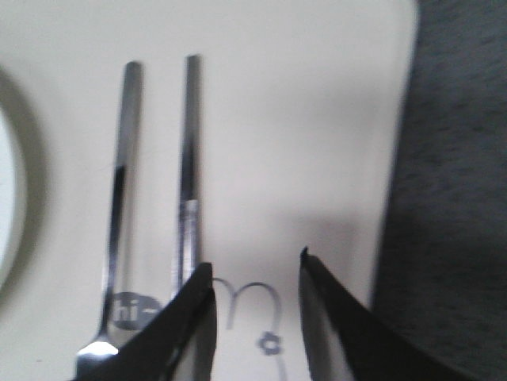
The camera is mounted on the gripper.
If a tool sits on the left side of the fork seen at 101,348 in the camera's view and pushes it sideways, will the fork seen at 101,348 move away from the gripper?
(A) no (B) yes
(A) no

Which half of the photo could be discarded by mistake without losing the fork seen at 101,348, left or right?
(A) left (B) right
(B) right

